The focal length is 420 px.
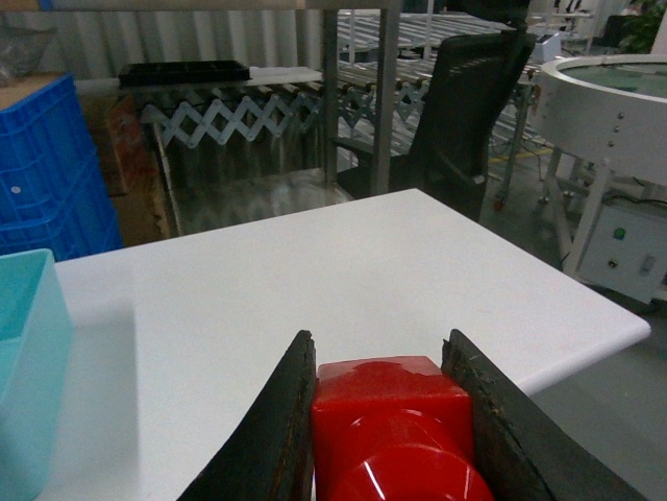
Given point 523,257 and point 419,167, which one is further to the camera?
point 419,167

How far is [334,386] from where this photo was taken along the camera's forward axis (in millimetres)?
85

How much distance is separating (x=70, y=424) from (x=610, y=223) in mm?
1667

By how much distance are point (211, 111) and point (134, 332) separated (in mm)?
1249

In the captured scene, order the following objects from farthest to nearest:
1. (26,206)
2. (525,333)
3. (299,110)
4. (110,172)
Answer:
(299,110), (110,172), (26,206), (525,333)

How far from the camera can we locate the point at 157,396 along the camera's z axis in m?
0.421

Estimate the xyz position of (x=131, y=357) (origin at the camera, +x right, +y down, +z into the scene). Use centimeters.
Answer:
(-22.9, 10.7, 46.4)

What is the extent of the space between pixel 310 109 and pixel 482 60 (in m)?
0.742

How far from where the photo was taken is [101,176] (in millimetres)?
960

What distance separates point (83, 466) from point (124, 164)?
90.2 centimetres

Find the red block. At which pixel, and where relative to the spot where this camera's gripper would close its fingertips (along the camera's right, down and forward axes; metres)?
[396,428], offset (0.001, 0.006, -0.028)

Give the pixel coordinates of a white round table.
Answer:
[615,99]

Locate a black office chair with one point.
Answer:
(459, 104)

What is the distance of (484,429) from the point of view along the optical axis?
0.082 m

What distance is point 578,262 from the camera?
5.318ft

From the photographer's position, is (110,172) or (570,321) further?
(110,172)

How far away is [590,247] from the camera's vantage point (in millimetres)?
1570

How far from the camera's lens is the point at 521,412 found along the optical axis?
0.075 m

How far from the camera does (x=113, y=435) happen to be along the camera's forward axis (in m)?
0.384

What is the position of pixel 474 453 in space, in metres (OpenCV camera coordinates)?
(0.027, 0.038, 0.083)
